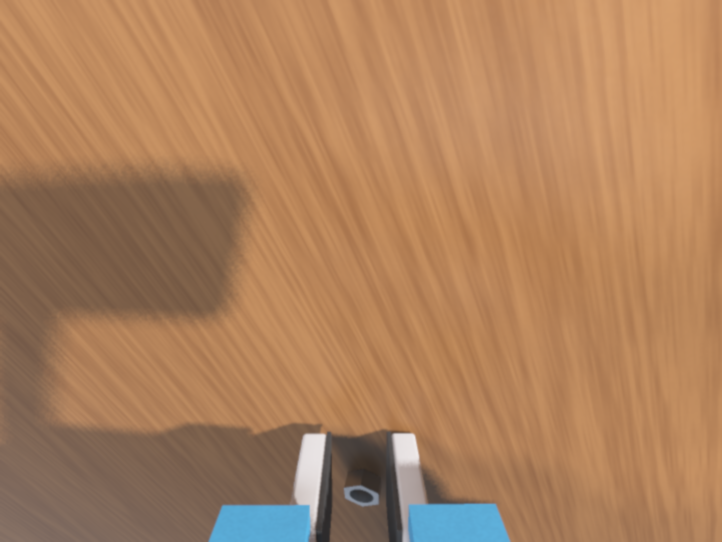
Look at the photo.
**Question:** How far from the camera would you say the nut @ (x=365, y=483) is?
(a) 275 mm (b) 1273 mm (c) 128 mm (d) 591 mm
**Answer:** c

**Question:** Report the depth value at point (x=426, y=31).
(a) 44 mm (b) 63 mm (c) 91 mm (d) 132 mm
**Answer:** b

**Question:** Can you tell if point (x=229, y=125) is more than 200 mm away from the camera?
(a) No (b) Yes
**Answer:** a

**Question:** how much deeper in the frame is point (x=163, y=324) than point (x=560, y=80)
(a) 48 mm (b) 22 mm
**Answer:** a

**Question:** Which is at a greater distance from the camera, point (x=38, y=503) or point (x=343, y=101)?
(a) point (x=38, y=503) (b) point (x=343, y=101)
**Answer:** a

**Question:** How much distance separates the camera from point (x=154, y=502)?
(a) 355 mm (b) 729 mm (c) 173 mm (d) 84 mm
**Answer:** c

